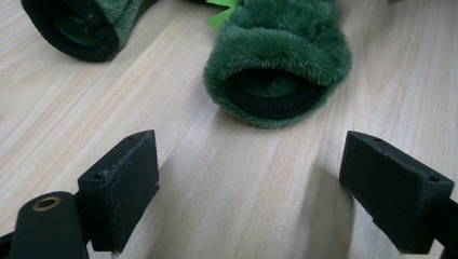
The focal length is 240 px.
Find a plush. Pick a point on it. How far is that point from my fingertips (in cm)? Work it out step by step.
Where the fingertips would meet: at (249, 145), depth ≈ 11.4 cm
Plush: at (279, 66), depth ≈ 9.7 cm
Forward = object depth - fingertip depth = 9.7 - 11.4 = -1.7 cm
Right of the fingertips ≈ 1.1 cm
Down from the fingertips ≈ -3.4 cm
Total distance = √(forward² + right² + down²) = √((-1.7)² + 1.1² + (-3.4)²) = 4.0 cm
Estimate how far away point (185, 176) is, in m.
0.103
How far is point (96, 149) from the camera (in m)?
0.109
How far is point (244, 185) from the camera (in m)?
0.101
